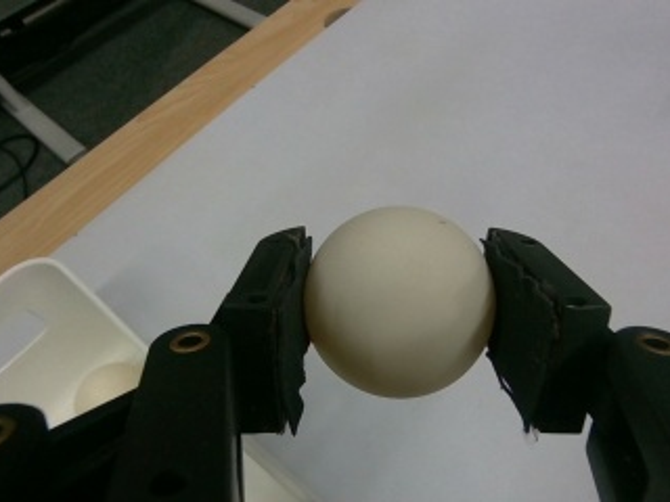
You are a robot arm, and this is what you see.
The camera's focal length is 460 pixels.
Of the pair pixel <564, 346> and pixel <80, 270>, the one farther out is pixel <80, 270>.
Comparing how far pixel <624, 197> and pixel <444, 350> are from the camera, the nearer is pixel <444, 350>.
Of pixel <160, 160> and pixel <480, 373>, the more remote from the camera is pixel <160, 160>.
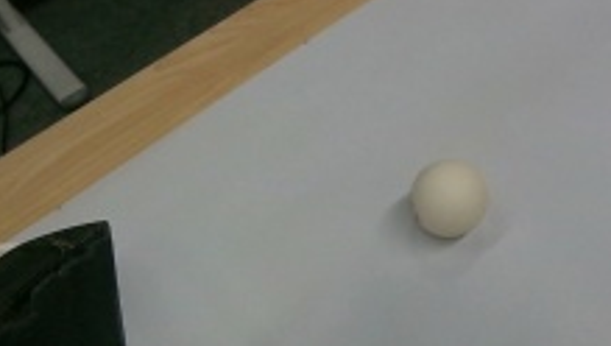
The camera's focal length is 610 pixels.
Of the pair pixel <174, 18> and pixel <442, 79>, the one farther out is pixel <174, 18>.
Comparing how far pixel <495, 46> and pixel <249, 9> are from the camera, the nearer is pixel <495, 46>.
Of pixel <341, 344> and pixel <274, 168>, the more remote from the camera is pixel <274, 168>.
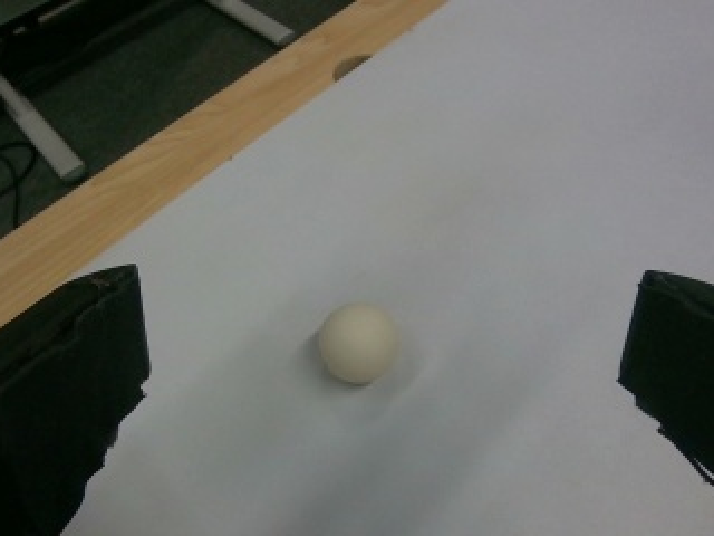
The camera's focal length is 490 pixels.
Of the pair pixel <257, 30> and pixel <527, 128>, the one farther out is pixel <257, 30>.
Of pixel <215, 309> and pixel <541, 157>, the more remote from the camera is pixel <541, 157>.
